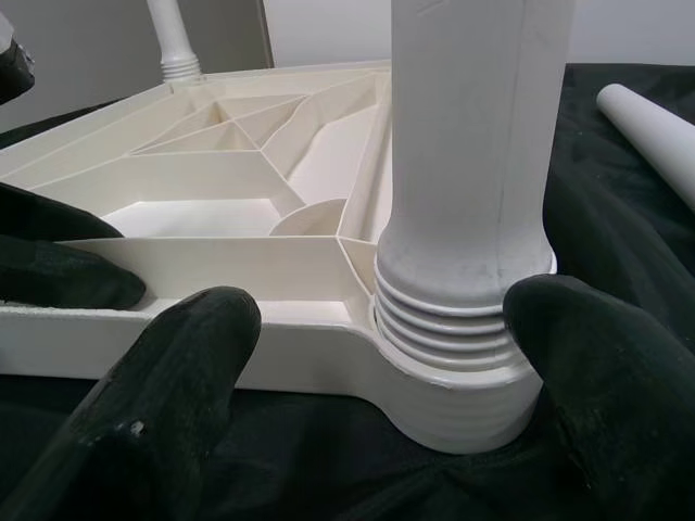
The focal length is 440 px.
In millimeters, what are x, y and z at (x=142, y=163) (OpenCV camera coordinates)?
(-123, -56, 264)

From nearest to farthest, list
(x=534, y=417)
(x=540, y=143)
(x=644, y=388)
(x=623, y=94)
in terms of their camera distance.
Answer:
(x=644, y=388) → (x=540, y=143) → (x=534, y=417) → (x=623, y=94)

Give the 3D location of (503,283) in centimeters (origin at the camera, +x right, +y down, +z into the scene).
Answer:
(3.5, 0.6, 9.9)

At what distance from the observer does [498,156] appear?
3.38 inches

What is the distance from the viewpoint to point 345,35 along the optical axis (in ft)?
1.71

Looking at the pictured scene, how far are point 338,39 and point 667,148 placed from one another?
0.39 meters

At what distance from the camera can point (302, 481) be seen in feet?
0.40

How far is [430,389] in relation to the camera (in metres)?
0.11

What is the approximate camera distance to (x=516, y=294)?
0.09m

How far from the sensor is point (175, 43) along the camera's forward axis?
1.639 ft

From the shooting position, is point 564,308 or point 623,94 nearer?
point 564,308

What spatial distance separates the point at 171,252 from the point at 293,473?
0.10m

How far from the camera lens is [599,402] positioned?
0.229ft

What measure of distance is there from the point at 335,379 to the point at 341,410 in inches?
0.41

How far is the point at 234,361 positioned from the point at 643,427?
0.07 meters

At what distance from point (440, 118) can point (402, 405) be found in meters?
0.08

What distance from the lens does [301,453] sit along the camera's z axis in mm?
129

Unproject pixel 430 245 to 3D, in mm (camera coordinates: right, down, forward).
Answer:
(19, -2, 100)

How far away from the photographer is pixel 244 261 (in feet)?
0.55

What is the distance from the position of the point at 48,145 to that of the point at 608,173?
1.171 feet

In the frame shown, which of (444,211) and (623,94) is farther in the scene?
(623,94)

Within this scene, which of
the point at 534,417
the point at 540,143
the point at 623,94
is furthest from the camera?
the point at 623,94

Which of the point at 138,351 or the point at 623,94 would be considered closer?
the point at 138,351
